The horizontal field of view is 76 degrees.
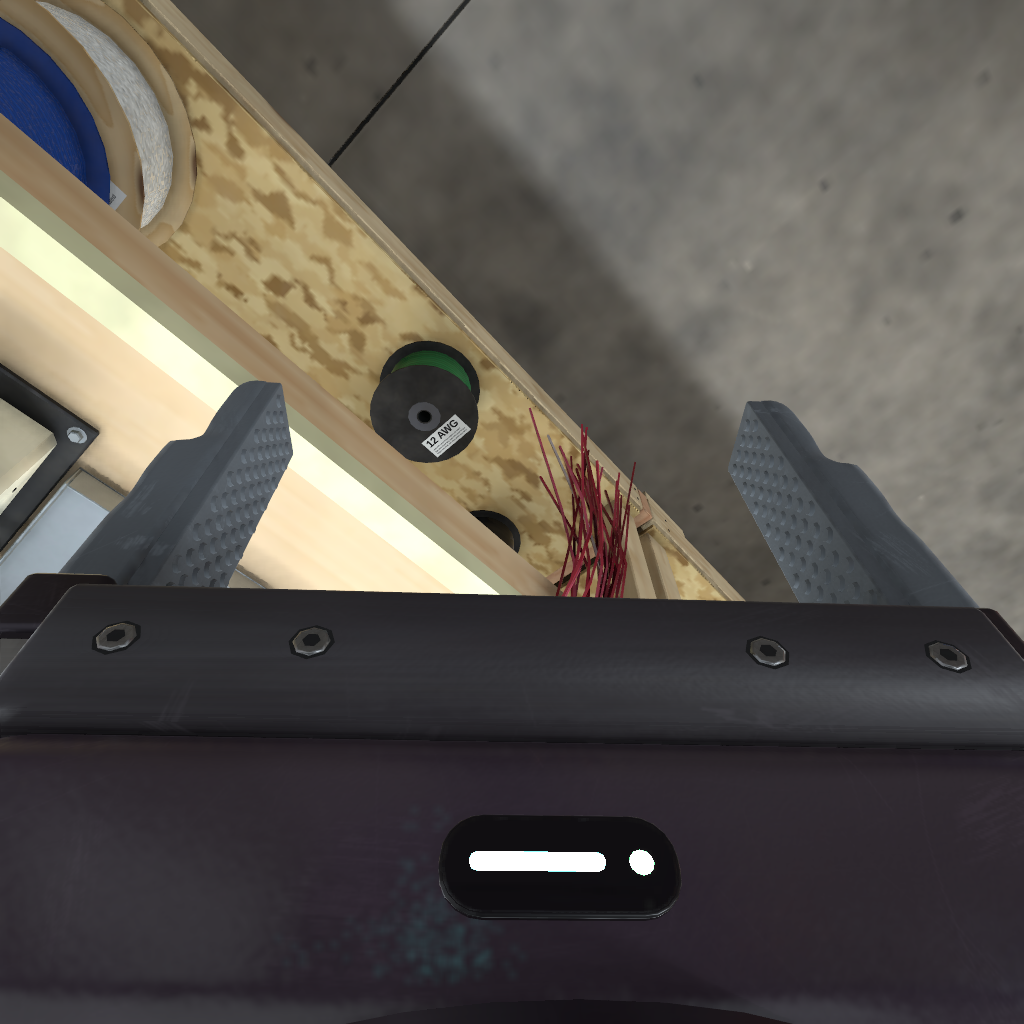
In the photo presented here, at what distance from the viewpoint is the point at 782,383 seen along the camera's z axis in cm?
154.5

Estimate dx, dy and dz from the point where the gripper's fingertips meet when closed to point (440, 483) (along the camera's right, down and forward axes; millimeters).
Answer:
(-158, -42, 1274)

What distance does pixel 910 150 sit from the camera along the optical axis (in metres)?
1.27

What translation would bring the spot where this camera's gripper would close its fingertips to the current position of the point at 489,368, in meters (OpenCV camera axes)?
(-0.045, -0.261, 1.121)

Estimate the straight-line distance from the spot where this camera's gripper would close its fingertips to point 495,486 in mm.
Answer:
1283

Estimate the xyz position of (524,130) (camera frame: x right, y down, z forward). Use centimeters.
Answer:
(2.4, -72.1, 123.6)

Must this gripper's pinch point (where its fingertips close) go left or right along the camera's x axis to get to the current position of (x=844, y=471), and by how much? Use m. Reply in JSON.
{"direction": "right", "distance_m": 0.066}

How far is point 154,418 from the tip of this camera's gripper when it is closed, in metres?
0.55

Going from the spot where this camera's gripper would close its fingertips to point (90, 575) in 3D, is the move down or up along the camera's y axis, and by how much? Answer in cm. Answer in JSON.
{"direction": "down", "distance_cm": 3.0}

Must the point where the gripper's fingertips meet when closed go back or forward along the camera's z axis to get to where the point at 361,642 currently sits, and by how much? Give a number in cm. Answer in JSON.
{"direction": "back", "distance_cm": 9.1}

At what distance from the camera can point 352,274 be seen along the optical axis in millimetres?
1176

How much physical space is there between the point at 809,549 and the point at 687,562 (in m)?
1.51

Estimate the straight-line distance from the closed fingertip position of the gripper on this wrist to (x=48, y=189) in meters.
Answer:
0.59

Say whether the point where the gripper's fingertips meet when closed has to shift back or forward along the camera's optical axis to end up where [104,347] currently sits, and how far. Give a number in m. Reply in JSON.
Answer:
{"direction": "forward", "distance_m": 0.398}

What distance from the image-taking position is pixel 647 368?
151.7 cm

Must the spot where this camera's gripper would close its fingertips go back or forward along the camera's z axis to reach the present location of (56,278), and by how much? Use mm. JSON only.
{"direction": "forward", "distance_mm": 364}

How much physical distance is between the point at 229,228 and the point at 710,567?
1.31 metres

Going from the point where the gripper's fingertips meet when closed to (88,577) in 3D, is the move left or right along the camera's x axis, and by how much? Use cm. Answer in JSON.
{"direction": "left", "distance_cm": 6.0}

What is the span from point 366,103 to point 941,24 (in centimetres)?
103.2

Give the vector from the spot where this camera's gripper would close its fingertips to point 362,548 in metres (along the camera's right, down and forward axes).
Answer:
(-0.159, 0.060, 0.529)
